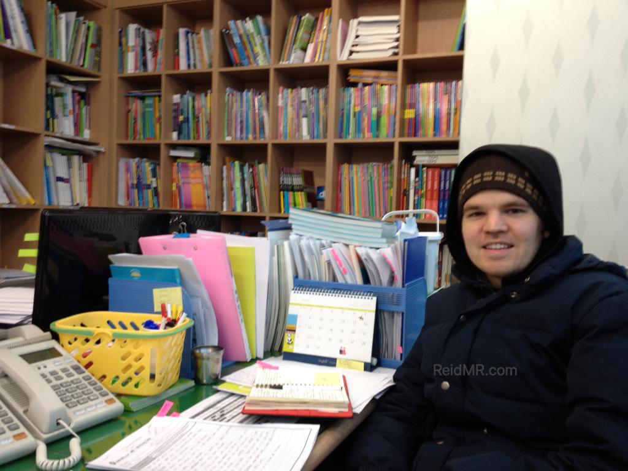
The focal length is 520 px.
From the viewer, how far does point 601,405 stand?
866 mm

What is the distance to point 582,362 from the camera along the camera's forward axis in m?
0.93

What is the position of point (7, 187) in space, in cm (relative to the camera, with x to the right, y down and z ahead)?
(-180, -28, 306)

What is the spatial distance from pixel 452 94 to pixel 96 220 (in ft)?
7.19

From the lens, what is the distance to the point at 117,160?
147 inches

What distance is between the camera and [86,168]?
366cm

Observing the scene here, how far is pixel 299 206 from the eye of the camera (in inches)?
129

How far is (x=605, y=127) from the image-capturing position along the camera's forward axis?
239 cm

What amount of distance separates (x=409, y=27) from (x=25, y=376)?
9.14ft

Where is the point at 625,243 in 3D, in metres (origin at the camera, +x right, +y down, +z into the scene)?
(1.42, 0.04, 2.38)

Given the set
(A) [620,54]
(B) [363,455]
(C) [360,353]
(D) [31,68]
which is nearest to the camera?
(B) [363,455]

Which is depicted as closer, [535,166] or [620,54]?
[535,166]

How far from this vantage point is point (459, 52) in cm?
283

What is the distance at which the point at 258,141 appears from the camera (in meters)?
3.31

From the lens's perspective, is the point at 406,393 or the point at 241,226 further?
the point at 241,226

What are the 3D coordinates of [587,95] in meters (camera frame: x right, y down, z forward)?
(1.26, -0.65, 2.42)

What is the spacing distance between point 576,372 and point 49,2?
361 cm

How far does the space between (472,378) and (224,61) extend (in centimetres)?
292

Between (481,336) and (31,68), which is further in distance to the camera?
(31,68)

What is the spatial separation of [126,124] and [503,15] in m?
2.60

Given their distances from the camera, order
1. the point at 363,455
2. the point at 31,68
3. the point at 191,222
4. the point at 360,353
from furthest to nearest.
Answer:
the point at 31,68, the point at 191,222, the point at 360,353, the point at 363,455

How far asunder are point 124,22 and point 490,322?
3565 mm

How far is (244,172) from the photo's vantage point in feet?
11.2
